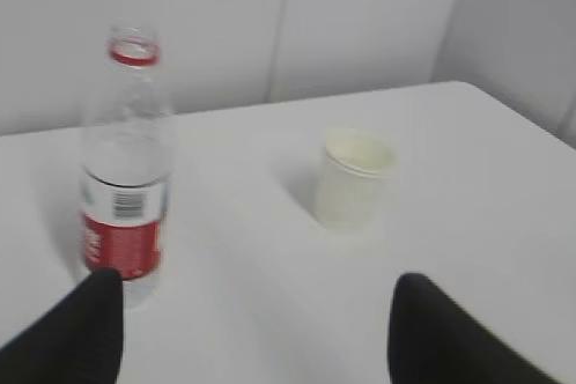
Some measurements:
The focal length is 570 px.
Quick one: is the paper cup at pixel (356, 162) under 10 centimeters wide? yep
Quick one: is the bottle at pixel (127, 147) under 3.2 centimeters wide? nope
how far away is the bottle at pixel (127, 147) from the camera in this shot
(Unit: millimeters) 373 millimeters
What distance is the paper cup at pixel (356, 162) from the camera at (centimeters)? 56.9 centimeters
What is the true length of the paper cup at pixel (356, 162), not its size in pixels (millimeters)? 99 millimeters
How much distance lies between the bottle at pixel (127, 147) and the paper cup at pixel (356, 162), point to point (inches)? 10.7 inches
